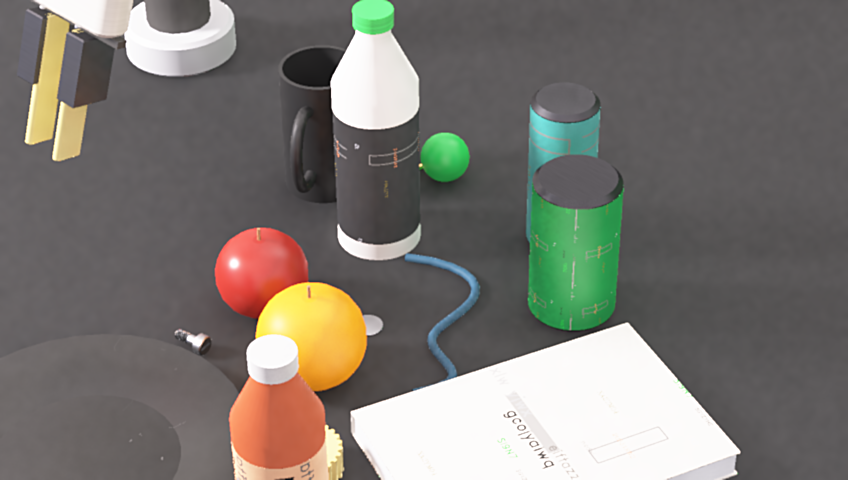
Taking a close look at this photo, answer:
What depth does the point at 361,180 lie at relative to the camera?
4.559ft

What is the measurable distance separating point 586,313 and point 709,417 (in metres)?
0.138

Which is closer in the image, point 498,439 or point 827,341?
point 498,439

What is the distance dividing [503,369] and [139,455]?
264mm

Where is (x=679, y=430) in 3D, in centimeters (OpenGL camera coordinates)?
(17.6, -13.1, -124.6)

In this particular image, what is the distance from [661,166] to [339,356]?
0.395 m

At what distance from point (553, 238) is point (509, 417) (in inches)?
5.49

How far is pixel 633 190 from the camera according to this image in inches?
59.28

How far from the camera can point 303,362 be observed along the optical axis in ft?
4.161

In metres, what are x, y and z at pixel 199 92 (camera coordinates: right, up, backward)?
(-0.202, 0.133, -1.630)

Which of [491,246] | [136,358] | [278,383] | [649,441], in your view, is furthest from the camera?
[491,246]

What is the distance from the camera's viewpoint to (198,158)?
1548 mm

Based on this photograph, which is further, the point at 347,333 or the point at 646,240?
the point at 646,240

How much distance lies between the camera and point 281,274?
134.0cm

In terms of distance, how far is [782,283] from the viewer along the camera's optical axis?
4.614 ft

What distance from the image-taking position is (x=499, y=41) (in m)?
1.696

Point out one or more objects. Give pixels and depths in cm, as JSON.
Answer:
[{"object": "bolt", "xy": [196, 342], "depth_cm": 133.6}]

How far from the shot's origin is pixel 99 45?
123.0 centimetres
